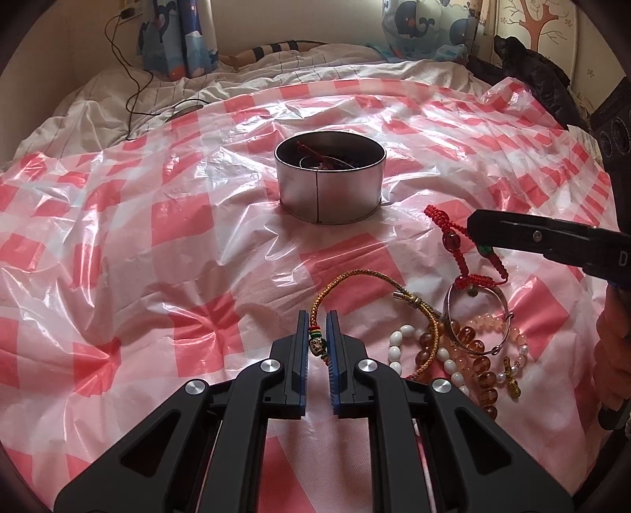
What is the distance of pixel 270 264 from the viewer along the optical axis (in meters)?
0.17

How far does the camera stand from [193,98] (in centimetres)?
43.6

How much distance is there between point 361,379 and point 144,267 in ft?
0.56

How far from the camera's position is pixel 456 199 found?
0.692 ft

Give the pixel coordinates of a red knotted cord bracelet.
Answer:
(457, 248)

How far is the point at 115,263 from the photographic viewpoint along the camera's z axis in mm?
153

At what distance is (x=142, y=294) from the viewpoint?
14.8cm

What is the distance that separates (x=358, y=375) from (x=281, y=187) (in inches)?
6.75

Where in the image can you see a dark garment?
[540, 82]

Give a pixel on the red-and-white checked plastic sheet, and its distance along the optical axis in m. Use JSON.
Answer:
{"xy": [157, 220], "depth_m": 0.180}

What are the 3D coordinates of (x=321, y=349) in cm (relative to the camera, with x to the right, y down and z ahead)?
(0.4, 4.5, 11.3)

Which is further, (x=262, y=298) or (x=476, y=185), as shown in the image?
(x=476, y=185)

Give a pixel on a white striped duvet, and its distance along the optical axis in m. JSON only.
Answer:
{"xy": [275, 79], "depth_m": 0.534}

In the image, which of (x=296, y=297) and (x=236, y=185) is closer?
(x=296, y=297)

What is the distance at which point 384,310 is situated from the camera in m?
0.15

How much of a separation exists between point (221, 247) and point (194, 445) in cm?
14.8

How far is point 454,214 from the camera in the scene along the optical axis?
19.3cm

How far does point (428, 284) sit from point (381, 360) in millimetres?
61

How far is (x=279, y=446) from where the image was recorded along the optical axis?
92 mm

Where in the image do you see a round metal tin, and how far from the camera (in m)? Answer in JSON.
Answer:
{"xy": [330, 182], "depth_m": 0.175}

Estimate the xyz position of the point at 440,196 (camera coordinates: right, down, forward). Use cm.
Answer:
(12.6, -6.0, 21.4)

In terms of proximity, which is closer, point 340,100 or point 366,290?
point 366,290

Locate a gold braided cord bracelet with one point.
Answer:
(355, 276)
